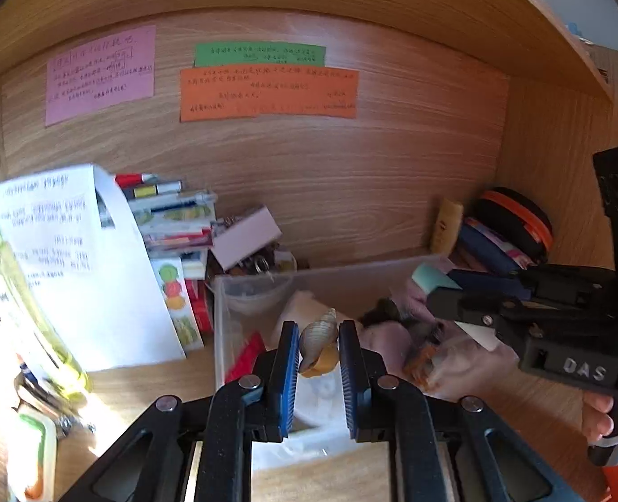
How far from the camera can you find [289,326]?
0.115 meters

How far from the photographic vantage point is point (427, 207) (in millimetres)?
428

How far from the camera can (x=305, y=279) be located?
270 millimetres

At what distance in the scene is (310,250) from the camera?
1.287 feet

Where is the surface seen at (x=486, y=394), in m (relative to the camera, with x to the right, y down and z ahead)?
(0.181, 0.146, 0.212)

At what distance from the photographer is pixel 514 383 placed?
0.714ft

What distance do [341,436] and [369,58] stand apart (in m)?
0.381

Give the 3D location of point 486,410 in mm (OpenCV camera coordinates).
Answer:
(51, 46, 57)

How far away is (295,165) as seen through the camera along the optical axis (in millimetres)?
326

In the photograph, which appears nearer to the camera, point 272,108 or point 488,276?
point 488,276

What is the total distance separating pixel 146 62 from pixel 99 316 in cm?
25.6

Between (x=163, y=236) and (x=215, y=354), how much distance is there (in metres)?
0.101

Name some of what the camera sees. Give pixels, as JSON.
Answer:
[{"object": "clear bin", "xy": [365, 275]}]

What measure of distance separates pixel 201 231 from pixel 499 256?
0.392 meters

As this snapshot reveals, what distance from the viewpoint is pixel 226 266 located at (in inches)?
10.76

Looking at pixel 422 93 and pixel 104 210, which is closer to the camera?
pixel 104 210

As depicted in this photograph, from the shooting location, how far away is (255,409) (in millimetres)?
71

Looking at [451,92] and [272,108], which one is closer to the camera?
[272,108]
